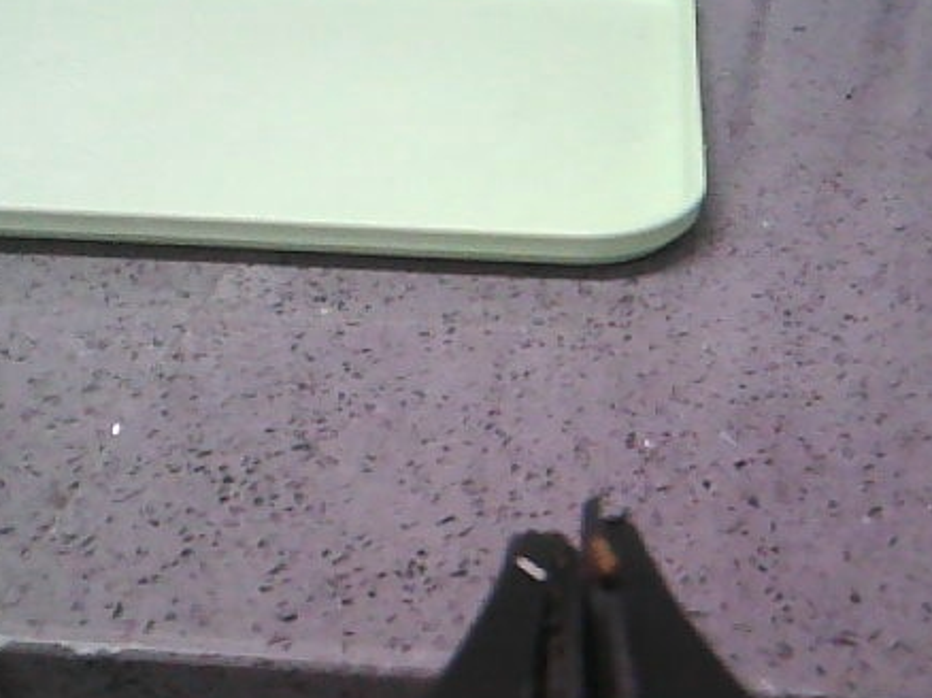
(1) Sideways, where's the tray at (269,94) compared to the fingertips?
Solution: Left: 0.110 meters.
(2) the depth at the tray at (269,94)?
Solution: 0.382 meters.
